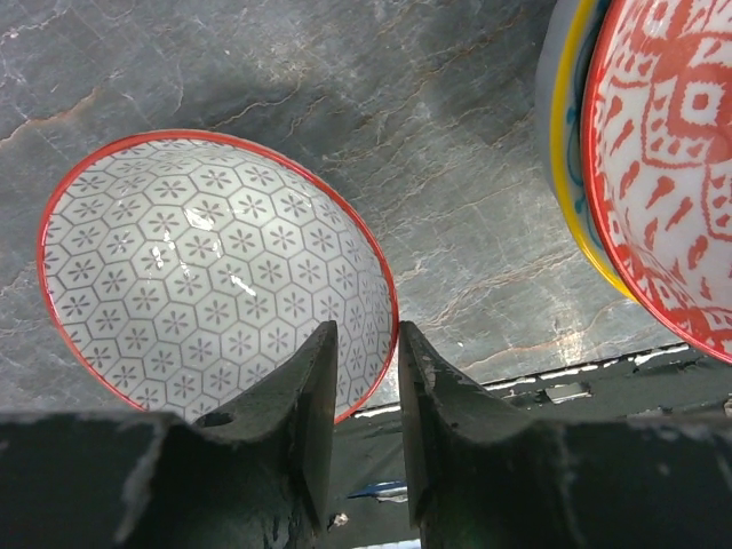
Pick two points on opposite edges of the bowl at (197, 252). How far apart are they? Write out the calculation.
True size ~ 12.5 cm
Edge pixels: (39, 275), (390, 275)
Apparent size = 390 - 39 = 351 px
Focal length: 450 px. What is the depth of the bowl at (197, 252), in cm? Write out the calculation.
Depth = focal length * true size / apparent size = 450 * 12.5 / 351 = 16.0 cm
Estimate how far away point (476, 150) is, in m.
0.172
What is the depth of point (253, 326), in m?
0.179
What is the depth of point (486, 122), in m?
0.167
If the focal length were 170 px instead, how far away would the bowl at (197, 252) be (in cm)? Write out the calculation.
Depth = focal length * true size / apparent size = 170 * 12.5 / 351 = 6.1 cm
